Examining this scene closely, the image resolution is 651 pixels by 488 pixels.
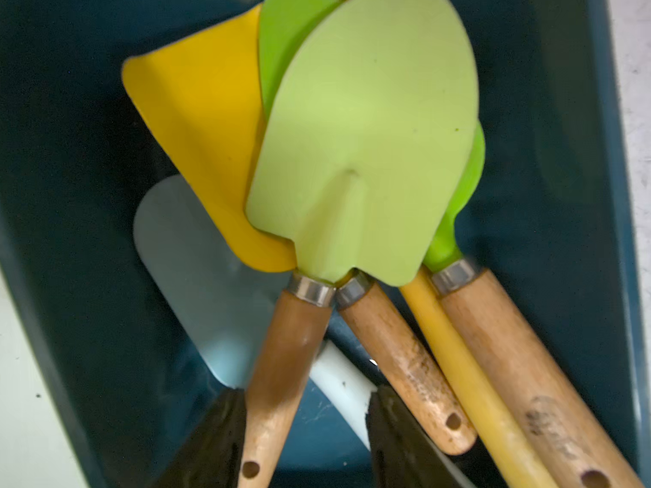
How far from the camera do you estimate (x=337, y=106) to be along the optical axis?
10.1cm

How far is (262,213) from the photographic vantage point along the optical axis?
0.11 metres

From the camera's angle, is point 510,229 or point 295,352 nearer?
point 295,352

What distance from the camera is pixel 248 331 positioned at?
5.13 inches

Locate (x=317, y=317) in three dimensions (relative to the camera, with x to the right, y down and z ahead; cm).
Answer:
(-0.3, 2.4, 10.1)

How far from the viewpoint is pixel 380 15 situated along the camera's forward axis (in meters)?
0.10

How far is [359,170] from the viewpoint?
0.346 ft

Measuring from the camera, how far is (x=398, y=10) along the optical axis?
0.311 ft

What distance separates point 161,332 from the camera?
0.410 ft

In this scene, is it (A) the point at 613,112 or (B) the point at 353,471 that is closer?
(A) the point at 613,112

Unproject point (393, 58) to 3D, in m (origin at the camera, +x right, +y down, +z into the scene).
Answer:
(0.023, -0.059, 0.098)

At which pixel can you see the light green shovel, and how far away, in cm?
(365, 140), 10.4 cm

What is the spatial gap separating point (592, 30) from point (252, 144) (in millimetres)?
102

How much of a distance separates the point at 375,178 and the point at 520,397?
8.5 centimetres

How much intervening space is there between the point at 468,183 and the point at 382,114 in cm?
4.1

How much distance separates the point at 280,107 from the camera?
101 mm

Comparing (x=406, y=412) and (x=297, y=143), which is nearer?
(x=406, y=412)

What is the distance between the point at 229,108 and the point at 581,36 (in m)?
0.11
